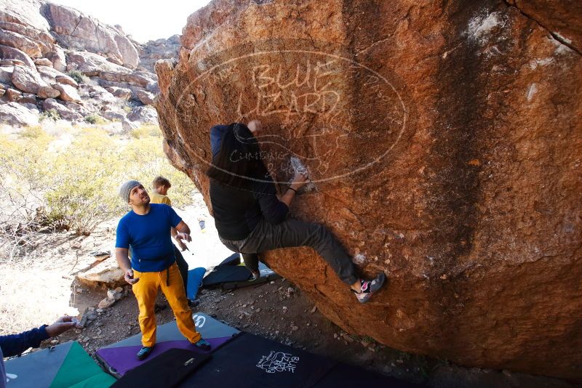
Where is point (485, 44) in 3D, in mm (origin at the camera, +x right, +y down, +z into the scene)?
(875, -672, 1475)

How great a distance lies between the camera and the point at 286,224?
2.03 meters

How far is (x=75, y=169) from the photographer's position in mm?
6566

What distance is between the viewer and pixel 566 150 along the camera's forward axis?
1.51 meters

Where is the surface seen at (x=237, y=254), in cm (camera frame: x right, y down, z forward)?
(-74, 84, 454)

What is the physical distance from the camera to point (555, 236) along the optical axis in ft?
5.26

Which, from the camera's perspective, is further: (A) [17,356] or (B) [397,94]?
(A) [17,356]

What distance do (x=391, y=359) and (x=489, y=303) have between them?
3.33 feet

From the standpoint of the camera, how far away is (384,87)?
1.70 metres

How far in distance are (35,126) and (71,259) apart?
1331cm

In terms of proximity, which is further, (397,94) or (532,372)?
(532,372)

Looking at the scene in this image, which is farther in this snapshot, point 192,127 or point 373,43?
point 192,127

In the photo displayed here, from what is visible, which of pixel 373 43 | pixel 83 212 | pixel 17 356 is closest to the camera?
pixel 373 43

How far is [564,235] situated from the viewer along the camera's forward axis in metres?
1.58

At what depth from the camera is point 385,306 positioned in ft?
7.17

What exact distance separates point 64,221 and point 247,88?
5.16 m

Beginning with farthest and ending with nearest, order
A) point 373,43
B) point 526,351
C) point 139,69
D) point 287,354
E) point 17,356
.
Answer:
point 139,69
point 17,356
point 287,354
point 526,351
point 373,43

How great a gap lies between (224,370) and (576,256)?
229cm

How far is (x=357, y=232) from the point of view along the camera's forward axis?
2.01 metres

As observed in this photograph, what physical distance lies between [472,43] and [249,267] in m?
2.10

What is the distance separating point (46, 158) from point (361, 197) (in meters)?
8.20

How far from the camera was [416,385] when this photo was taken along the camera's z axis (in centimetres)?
209

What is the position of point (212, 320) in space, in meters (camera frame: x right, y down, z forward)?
(-0.78, 1.25, 3.23)
